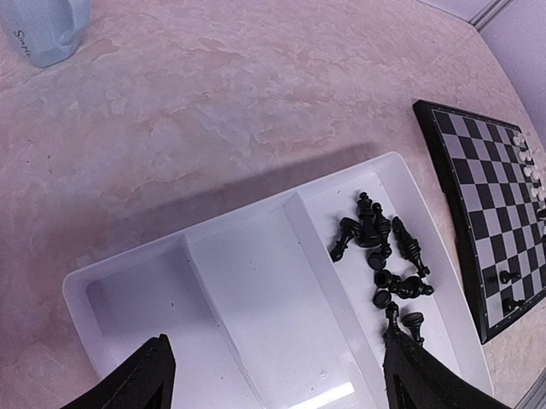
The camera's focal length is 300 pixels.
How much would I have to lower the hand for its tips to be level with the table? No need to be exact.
About 11 centimetres.
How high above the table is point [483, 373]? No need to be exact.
About 3 centimetres.
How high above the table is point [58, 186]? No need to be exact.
About 0 centimetres.
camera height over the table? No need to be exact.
About 21 centimetres.
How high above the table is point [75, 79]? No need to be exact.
About 0 centimetres.
